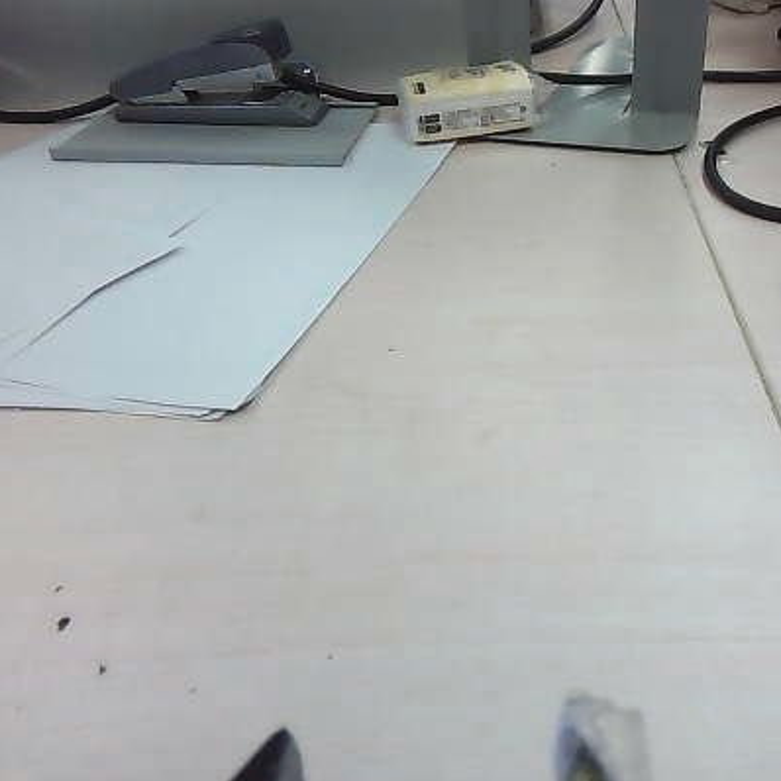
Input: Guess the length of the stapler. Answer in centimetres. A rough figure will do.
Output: About 11 cm.
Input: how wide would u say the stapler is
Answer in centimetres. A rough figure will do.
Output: About 5 cm.
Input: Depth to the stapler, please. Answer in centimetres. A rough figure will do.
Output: About 56 cm.
